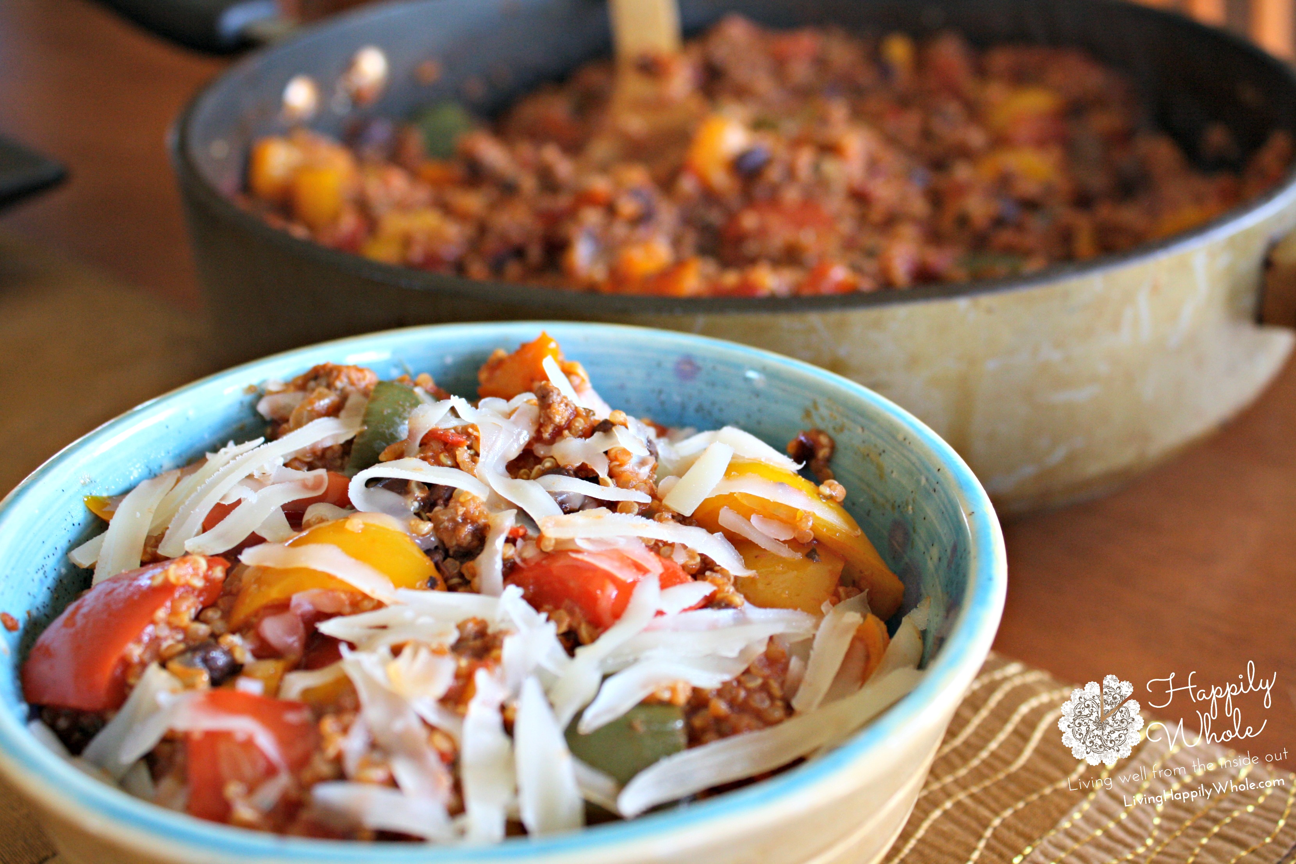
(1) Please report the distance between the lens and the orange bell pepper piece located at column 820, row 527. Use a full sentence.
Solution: The distance from the camera to the orange bell pepper piece located at column 820, row 527 is 25 cm.
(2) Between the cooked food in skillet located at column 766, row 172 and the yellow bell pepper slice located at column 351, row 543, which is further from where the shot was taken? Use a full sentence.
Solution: As for the yellow bell pepper slice located at column 351, row 543 and the cooked food in skillet located at column 766, row 172, the farther away is the cooked food in skillet.
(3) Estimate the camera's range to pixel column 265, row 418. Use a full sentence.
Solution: As far as I can tell, pixel column 265, row 418 is 27 cm from the camera.
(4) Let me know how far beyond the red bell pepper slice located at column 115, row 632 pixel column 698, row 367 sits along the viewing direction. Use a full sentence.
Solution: With the red bell pepper slice located at column 115, row 632 set to zero depth, pixel column 698, row 367 sits at 5 cm.
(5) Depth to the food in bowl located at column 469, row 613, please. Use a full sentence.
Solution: The food in bowl located at column 469, row 613 has a depth from the camera of 23 cm.
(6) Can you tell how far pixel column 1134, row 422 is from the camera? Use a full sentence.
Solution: From where the picture was taken, pixel column 1134, row 422 is about 32 cm away.
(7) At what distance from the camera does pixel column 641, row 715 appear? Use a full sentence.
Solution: In camera coordinates, pixel column 641, row 715 has a depth of 22 cm.
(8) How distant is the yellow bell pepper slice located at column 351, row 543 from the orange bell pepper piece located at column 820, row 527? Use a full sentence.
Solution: The distance of the orange bell pepper piece located at column 820, row 527 from the yellow bell pepper slice located at column 351, row 543 is about 7 cm.
